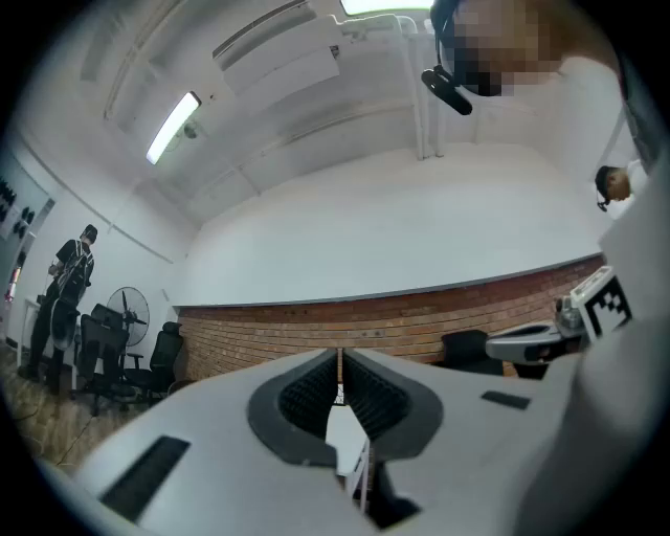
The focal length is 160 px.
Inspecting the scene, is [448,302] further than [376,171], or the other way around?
[376,171]

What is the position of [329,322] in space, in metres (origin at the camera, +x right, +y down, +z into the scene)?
(-0.053, 0.379, 1.066)

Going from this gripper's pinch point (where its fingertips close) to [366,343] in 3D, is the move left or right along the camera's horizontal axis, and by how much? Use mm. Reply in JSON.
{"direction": "right", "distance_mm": 180}

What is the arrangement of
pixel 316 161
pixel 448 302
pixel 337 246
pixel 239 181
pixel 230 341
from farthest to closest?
pixel 239 181 > pixel 316 161 > pixel 230 341 > pixel 337 246 > pixel 448 302

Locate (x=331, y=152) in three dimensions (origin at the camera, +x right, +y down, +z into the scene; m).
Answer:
(-0.063, -1.325, 1.552)

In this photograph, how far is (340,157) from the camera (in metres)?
1.597

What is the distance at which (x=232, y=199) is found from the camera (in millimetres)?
2090

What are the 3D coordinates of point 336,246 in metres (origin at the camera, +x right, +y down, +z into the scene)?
(-0.002, -0.164, 1.149)

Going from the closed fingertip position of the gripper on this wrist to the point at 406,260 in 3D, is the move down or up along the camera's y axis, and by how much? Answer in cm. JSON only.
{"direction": "up", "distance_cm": 10.7}

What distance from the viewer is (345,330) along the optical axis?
1005mm

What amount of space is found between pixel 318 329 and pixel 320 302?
8.12 inches

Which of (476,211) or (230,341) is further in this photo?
(230,341)

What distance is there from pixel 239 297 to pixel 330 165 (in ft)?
5.754

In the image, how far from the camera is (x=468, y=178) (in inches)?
39.43

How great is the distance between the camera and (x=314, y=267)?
113.9 centimetres

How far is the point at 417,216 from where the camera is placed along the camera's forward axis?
1025 mm

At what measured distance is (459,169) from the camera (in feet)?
3.519

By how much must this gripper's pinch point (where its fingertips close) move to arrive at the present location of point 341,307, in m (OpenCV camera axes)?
(0.026, 0.216, 0.975)

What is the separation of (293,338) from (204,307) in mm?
1489

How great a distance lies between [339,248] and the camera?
1.131 m

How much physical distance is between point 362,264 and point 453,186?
3.291 feet

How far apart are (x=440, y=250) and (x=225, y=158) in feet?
8.246

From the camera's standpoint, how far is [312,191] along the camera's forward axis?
157.1cm

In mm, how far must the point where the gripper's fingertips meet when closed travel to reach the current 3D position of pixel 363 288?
854

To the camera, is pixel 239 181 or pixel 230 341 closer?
pixel 230 341

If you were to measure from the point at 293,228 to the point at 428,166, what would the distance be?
1390 mm

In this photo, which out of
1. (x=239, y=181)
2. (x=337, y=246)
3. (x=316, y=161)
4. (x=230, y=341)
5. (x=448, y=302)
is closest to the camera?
(x=448, y=302)
